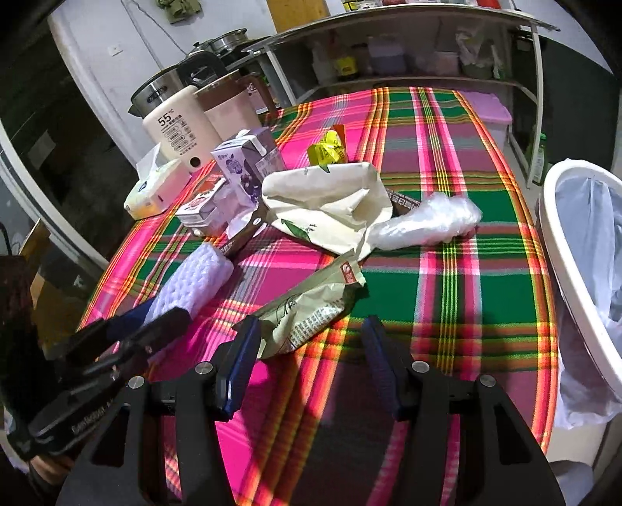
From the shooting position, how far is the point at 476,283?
11.3 centimetres

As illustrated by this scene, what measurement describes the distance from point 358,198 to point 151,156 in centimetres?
40.1

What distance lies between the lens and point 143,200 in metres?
0.318

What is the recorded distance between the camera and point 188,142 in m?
0.360

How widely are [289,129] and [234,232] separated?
0.236 meters

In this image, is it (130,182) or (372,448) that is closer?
(372,448)

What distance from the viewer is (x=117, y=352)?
93 mm

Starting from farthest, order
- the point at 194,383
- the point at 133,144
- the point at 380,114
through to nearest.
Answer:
the point at 133,144
the point at 380,114
the point at 194,383

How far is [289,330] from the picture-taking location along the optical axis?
0.126 metres

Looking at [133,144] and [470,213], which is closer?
[470,213]

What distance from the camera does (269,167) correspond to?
194 mm

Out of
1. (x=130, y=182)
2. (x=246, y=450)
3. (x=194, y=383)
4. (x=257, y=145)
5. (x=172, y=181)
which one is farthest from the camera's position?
(x=130, y=182)

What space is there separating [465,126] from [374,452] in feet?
1.024

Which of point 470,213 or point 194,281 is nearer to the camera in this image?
point 470,213

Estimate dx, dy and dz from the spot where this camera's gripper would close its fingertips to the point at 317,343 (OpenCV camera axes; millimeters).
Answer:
(3, 9, 0)

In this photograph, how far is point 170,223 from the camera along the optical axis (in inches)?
11.85

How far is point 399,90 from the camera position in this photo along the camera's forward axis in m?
0.304

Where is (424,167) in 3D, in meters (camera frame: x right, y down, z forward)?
(0.103, -0.084, 0.184)

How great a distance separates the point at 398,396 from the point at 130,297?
0.306m

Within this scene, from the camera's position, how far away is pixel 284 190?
163mm

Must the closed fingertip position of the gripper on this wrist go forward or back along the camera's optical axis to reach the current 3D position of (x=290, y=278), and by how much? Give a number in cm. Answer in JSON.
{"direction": "forward", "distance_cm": 3.5}

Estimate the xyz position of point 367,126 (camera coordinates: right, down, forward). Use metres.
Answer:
(0.074, -0.172, 0.263)

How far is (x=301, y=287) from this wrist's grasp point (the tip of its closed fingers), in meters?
0.023

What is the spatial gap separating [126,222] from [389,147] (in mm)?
3045

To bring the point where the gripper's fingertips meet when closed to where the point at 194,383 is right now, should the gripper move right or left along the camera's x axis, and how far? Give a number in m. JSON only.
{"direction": "left", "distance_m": 0.040}

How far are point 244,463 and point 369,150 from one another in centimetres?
28.4

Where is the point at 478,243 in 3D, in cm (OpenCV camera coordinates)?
(10.8, -1.2, 12.5)
